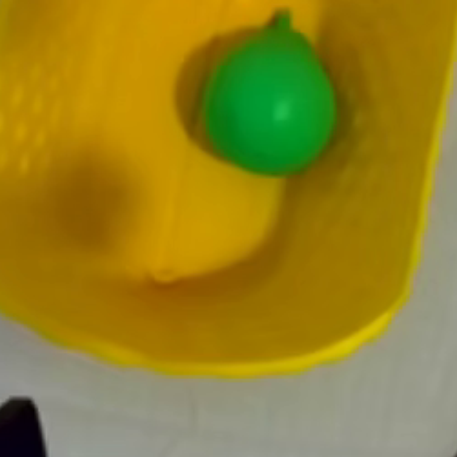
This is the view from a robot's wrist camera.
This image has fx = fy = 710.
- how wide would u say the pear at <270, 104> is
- 6.7cm wide.
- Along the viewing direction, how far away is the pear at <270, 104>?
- Approximately 32.2cm.
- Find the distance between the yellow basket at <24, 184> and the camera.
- The yellow basket at <24, 184> sits about 31.8cm away.
